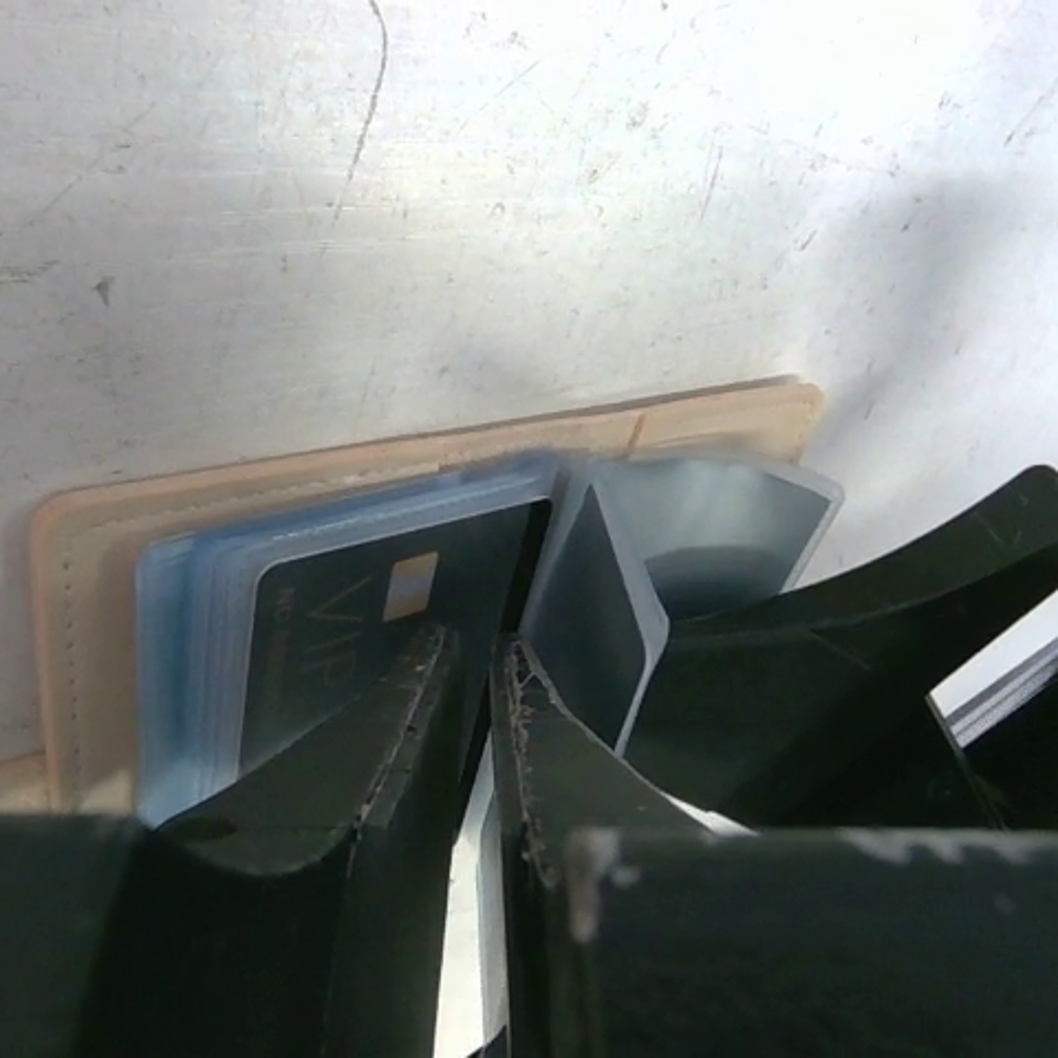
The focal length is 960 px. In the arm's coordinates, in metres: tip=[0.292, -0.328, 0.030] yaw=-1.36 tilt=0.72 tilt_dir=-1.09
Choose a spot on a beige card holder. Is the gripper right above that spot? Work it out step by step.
Beige card holder: pixel (100, 523)
Going straight down, the gripper lands at: (416, 597)
Error right in the image ~ -0.043 m
Error up in the image ~ 0.035 m
Image right, in the arm's axes = (cos(yaw), sin(yaw)) = (cos(-1.36), sin(-1.36)) = (0.209, -0.978)
Image up, in the arm's axes = (-sin(yaw), cos(yaw)) = (0.978, 0.209)
Move = error right * image right + error up * image up = -0.043 * (0.209, -0.978) + 0.035 * (0.978, 0.209) = (0.025, 0.049) m
Goal = tip + move = (0.292, -0.328) + (0.025, 0.049) = (0.317, -0.279) m
Distance to move = sqrt(0.025**2 + 0.049**2) = 0.055 m
Lined up (within 0.02 m)? 0.055 >= 0.02, so no
